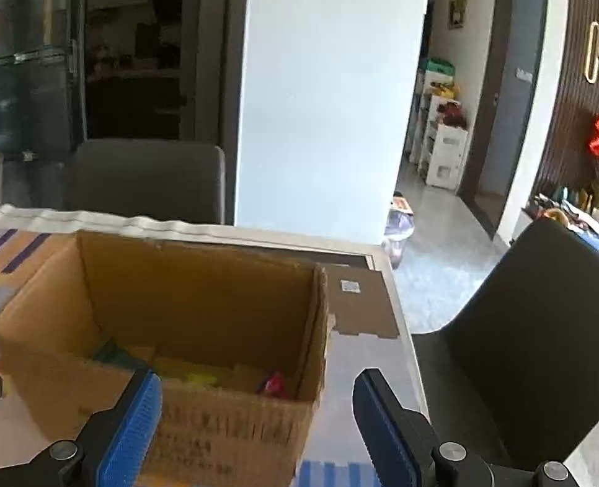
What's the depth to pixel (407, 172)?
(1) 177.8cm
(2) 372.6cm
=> (2) 372.6cm
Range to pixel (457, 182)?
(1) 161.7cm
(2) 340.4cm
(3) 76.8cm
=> (2) 340.4cm
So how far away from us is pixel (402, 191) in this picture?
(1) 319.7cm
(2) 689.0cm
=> (1) 319.7cm
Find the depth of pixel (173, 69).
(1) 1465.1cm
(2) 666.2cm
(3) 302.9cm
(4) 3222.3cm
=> (3) 302.9cm
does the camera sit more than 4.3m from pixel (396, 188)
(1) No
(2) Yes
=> (1) No
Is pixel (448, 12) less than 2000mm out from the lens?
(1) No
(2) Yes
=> (1) No
